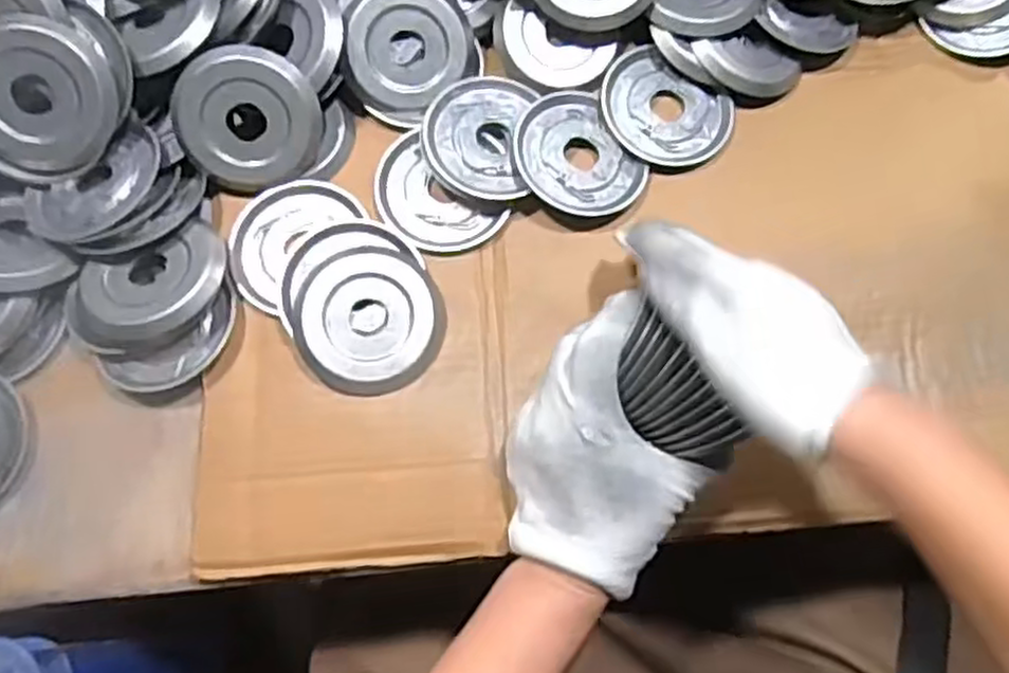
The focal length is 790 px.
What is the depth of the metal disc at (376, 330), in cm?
46.4
